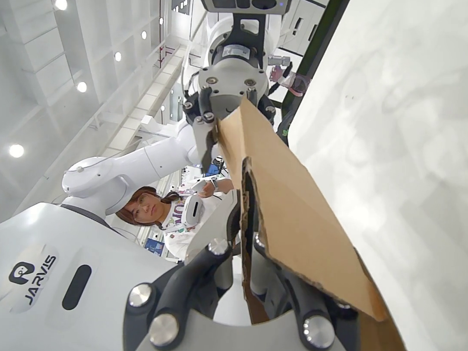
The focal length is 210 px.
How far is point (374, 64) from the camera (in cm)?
30.7
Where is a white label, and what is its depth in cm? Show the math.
Location: (232, 50)
Endpoints: (223, 49), (249, 53)
Size in the image = √((249 - 223)² + (53 - 49)²) = 26 px
Actual size ≈ 2.9 cm
Distance from the camera = focal length · actual size / size in the image = 210 · 2.9 / 26 = 23.4 cm
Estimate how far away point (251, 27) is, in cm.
21.7
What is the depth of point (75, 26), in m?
3.699
